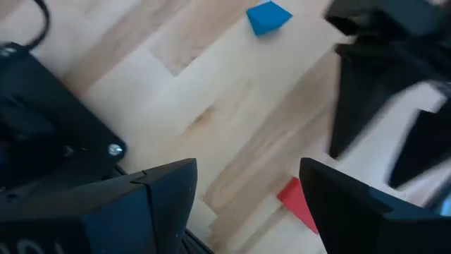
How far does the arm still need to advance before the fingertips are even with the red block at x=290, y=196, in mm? 110
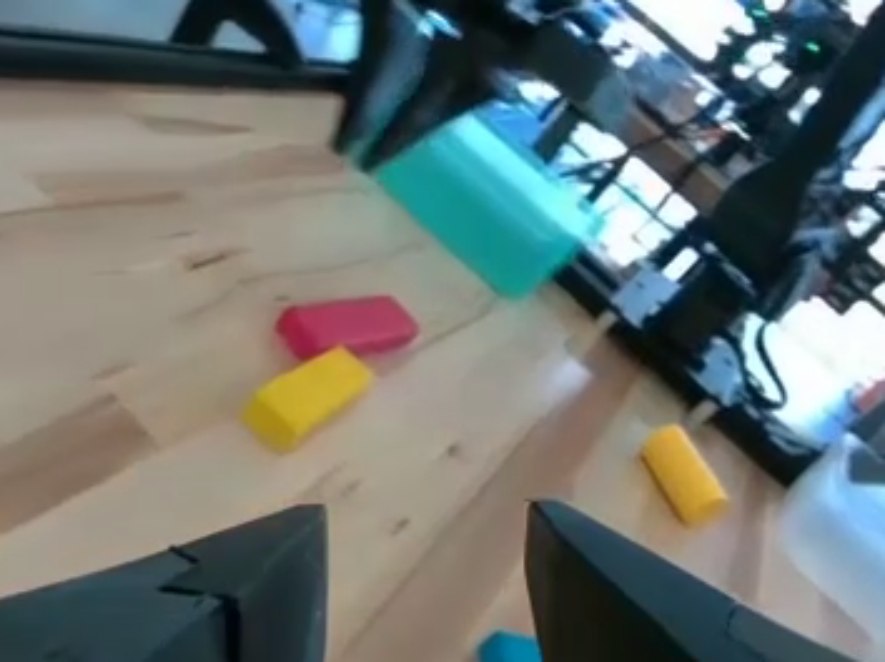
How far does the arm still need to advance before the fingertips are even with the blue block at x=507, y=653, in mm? 162
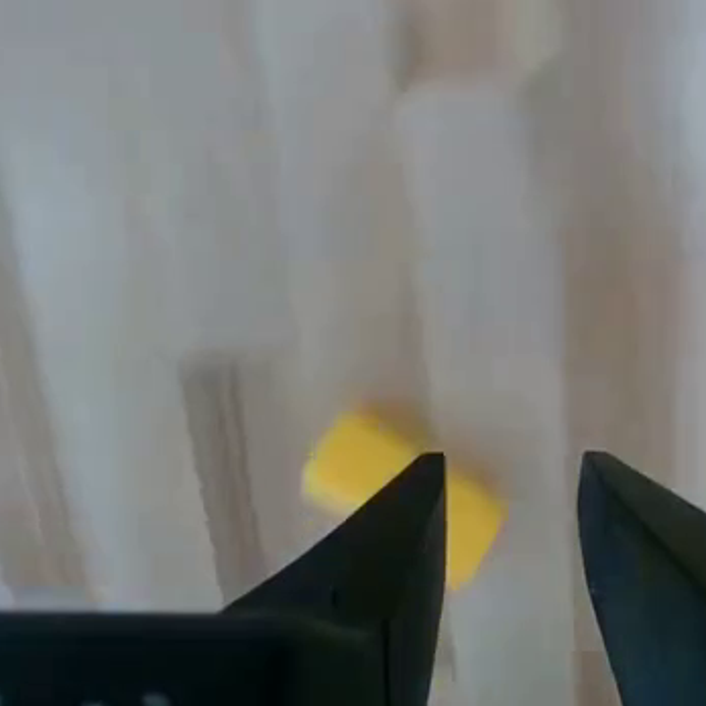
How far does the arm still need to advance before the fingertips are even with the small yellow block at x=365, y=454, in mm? 97
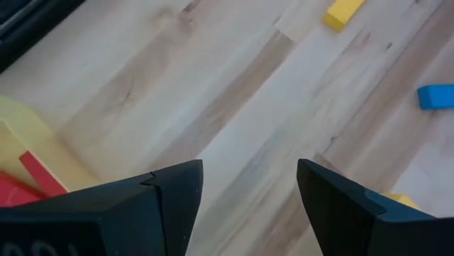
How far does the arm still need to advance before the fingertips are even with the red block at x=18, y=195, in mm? 80
